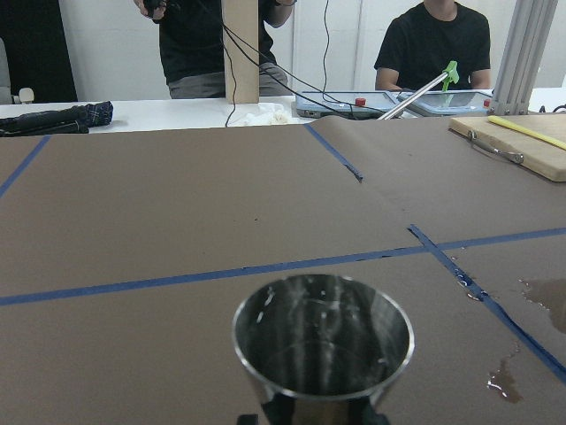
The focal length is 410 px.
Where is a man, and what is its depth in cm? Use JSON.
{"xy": [437, 33], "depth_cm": 174.1}
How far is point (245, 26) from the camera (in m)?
1.165
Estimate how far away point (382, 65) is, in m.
1.798
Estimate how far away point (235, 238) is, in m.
0.373
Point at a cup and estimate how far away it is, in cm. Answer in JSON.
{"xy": [323, 341], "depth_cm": 15.8}
